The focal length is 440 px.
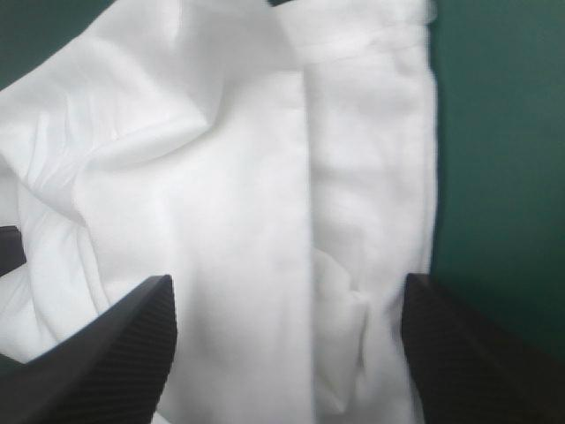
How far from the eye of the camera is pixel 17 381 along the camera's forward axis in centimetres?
7.1

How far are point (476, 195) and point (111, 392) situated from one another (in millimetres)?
99

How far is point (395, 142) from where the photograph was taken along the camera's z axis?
0.132 meters

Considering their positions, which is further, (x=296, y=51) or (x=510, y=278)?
(x=296, y=51)

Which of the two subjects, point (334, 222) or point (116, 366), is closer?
point (116, 366)

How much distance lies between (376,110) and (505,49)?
0.123ft

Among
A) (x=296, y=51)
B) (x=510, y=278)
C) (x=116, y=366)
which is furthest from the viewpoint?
(x=296, y=51)

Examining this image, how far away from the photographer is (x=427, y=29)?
127 mm

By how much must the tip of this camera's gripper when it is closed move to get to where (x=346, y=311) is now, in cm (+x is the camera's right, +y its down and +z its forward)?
(1.8, 0.5, 1.1)

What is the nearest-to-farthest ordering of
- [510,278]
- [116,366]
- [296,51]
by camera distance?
[116,366] → [510,278] → [296,51]

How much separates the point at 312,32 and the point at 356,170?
4.9 cm

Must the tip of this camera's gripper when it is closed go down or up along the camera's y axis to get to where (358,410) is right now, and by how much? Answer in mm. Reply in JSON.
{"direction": "down", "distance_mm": 35}

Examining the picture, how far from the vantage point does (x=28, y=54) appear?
295 mm

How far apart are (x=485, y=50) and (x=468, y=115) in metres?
0.017

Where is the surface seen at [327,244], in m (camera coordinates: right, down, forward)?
(0.015, 0.017, 0.142)

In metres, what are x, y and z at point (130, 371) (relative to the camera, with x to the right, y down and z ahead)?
(-0.032, 0.038, 0.092)

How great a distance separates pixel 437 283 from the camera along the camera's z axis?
11.1cm

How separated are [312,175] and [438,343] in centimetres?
6.6

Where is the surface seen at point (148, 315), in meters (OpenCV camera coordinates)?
(-0.031, 0.029, 0.101)

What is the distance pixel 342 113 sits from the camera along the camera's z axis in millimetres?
142

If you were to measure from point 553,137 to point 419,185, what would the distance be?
0.113ft

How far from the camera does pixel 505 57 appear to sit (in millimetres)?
115

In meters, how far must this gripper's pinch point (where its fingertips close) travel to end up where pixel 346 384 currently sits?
0.034

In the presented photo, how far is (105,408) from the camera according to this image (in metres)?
0.079

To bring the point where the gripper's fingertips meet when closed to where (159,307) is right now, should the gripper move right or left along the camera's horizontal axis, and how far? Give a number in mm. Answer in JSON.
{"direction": "left", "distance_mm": 31}

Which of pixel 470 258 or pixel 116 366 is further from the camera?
pixel 470 258

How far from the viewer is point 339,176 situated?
140 mm
